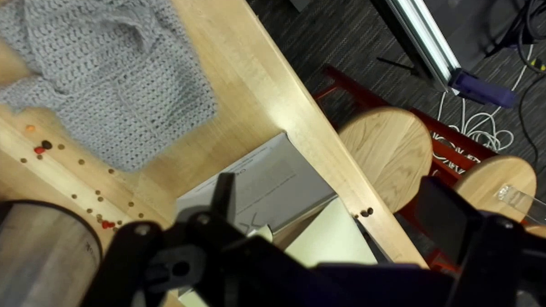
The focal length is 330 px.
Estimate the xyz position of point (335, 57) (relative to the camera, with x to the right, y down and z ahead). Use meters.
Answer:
(0.256, -0.393, 1.371)

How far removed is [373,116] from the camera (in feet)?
2.63

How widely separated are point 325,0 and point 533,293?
4.300 ft

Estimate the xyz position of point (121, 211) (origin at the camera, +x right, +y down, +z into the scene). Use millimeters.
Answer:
(-182, 70, 397)

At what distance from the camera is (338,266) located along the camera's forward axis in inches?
3.80

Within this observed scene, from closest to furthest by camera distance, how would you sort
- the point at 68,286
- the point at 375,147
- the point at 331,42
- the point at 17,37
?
the point at 17,37 → the point at 68,286 → the point at 375,147 → the point at 331,42

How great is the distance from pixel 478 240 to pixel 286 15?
1274mm

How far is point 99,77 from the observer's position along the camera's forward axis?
1.022ft

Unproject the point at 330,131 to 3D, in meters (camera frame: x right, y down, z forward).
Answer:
(0.072, -0.027, 0.417)

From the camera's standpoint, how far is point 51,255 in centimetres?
33.2

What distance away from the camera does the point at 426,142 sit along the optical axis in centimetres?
86.7

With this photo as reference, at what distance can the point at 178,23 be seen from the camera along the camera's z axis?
31.2 cm

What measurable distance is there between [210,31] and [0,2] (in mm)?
183

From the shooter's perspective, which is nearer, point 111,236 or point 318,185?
point 318,185

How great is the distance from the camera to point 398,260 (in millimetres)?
560

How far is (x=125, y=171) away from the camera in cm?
34.7

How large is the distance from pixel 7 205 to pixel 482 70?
185.0 cm

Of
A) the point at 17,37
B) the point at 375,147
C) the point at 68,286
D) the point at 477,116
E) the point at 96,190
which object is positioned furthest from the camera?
the point at 477,116

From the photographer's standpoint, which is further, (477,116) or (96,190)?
(477,116)

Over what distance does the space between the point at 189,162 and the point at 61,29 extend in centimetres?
18.0

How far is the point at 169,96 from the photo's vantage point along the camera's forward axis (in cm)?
32.3

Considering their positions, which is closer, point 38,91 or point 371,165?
point 38,91

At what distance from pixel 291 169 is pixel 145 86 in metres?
0.16
